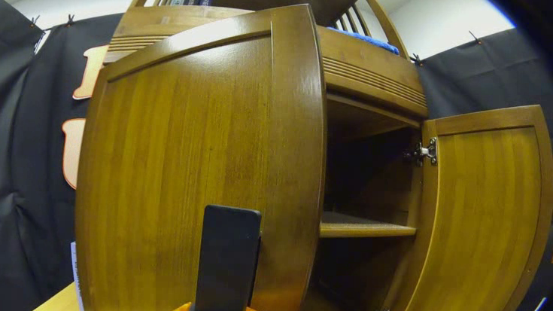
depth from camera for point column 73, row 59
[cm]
74.1 cm
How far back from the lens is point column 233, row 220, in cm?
10.8 cm
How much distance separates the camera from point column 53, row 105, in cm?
69.8 cm
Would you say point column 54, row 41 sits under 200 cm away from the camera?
yes
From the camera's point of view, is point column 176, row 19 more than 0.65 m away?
no
